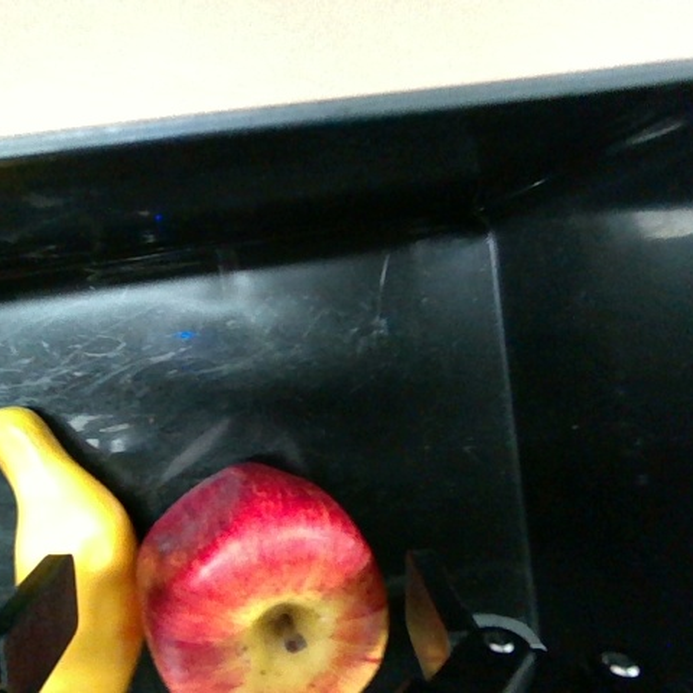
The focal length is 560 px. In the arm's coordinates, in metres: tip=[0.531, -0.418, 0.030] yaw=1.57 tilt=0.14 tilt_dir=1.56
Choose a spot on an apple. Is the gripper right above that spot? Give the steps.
Apple: at (263, 592)
Where the gripper would land: (243, 564)
Gap right in the picture ≈ 0.003 m
Gap up in the picture ≈ 0.004 m
Picture right, in the arm's axes = (cos(yaw), sin(yaw)) = (cos(1.57), sin(1.57)) = (0.001, 1.000)
Picture up, in the arm's axes = (-sin(yaw), cos(yaw)) = (-1.000, 0.001)
Move = gap right × picture right + gap up × picture up = 0.003 × (0.001, 1.000) + 0.004 × (-1.000, 0.001) = (-0.004, 0.003) m
New position = tip + move = (0.531, -0.418) + (-0.004, 0.003) = (0.527, -0.415) m
Length of the move = √((-0.004)² + 0.003²) = 0.005 m
Lined up (within 0.02 m)? 0.005 < 0.02, so yes
